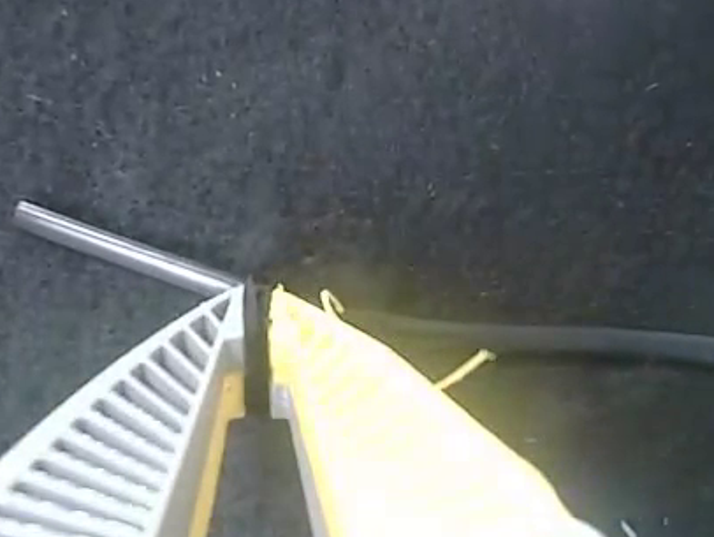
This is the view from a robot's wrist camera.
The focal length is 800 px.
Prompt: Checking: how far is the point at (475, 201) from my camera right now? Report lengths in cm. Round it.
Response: ~13 centimetres.

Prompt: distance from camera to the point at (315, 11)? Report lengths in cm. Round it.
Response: ~12 centimetres.

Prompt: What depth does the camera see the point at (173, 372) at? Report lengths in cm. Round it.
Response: ~11 centimetres.

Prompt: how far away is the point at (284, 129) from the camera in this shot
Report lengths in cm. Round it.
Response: ~12 centimetres.

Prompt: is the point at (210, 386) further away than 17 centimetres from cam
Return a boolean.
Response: False

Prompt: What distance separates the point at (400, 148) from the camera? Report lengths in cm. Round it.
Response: ~12 centimetres.

